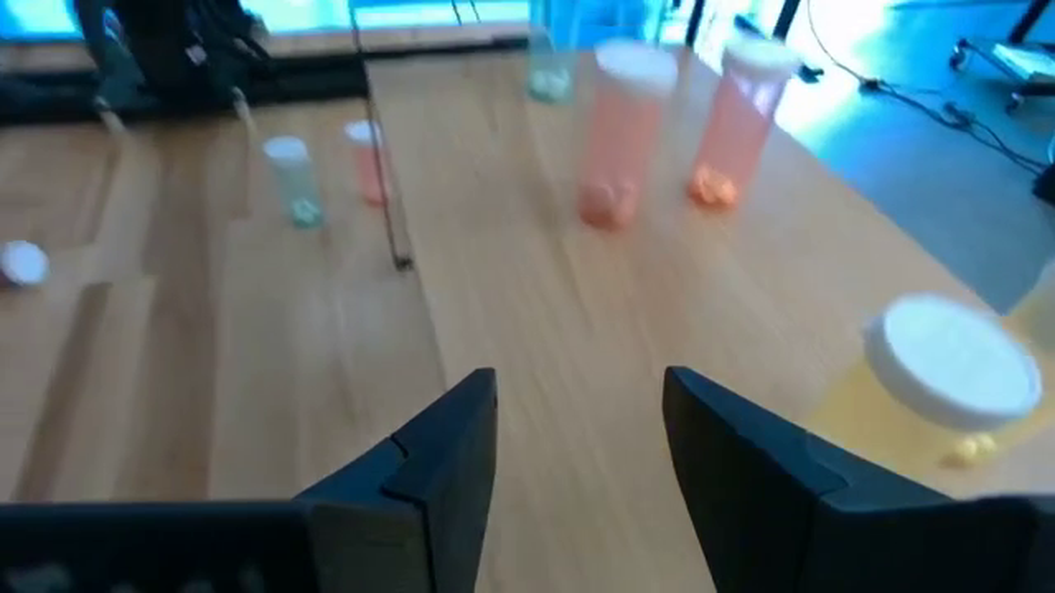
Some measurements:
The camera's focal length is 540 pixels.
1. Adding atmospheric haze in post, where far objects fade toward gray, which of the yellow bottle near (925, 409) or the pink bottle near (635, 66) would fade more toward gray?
The pink bottle.
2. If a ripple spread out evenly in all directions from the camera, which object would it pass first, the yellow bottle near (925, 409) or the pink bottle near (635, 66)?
The yellow bottle.
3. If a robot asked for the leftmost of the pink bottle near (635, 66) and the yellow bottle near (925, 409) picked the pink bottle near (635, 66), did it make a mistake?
No.
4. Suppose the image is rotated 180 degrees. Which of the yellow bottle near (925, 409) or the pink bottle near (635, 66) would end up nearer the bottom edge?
The pink bottle.
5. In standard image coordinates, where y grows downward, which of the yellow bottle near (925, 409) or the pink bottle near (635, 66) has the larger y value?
The yellow bottle.
